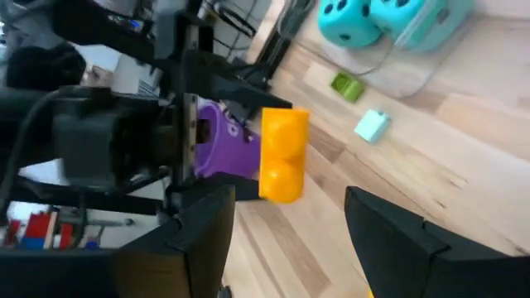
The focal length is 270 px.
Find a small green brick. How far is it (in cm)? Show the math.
Location: (346, 85)
Endpoints: (341, 95), (353, 78)
Apparent size = sqrt((353 - 341)**2 + (95 - 78)**2) = 21 px
Real size ~ 3.2 cm
Distance from the camera = focal length * real size / apparent size = 270 * 3.2 / 21 = 41.1 cm
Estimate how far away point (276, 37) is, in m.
0.64
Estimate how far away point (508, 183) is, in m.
0.27
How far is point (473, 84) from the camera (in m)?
0.31
